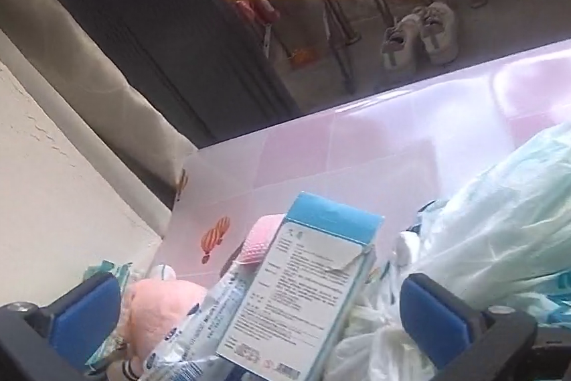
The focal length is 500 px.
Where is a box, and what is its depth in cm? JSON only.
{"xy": [319, 257], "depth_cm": 34.9}
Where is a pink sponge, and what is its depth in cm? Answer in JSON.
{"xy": [252, 251], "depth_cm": 40.1}
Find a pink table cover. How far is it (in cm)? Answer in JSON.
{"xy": [393, 151], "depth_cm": 50.6}
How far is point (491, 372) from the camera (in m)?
0.068
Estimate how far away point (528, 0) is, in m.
1.262
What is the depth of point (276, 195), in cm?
56.7
